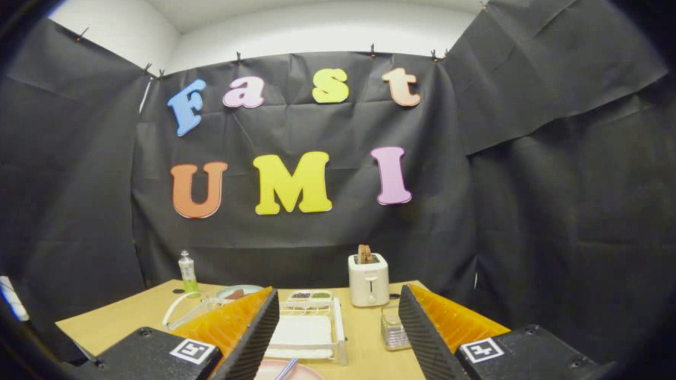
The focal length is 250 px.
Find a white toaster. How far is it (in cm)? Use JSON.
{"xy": [366, 274], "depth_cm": 71.5}
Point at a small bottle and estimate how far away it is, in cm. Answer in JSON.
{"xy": [187, 269], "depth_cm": 72.6}
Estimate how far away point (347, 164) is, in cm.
113.1
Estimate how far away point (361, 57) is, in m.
1.217
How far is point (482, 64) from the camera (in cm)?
86.9
